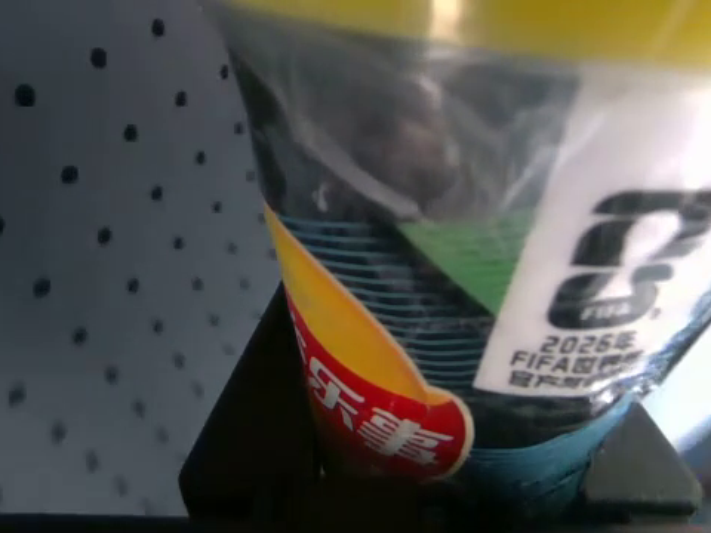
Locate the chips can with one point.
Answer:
(491,296)

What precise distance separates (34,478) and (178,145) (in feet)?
0.417

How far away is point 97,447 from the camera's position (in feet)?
0.608

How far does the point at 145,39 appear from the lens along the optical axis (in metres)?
0.163

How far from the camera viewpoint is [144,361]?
0.646 feet

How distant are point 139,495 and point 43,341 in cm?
9.7

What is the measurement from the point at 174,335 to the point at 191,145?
0.080 metres

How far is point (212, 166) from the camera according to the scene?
20.5cm

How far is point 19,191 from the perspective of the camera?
14.0cm

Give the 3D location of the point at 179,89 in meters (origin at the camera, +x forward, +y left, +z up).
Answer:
(0.180, 0.065, 0.065)

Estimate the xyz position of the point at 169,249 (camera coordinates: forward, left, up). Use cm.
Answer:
(19.6, 7.4, 0.7)

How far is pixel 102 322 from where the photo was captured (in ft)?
0.571

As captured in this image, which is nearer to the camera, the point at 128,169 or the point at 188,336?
the point at 128,169

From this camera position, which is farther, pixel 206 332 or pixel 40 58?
pixel 206 332

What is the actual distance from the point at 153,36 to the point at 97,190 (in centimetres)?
5.6

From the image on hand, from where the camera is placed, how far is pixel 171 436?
0.223 m

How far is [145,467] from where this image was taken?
21.3cm
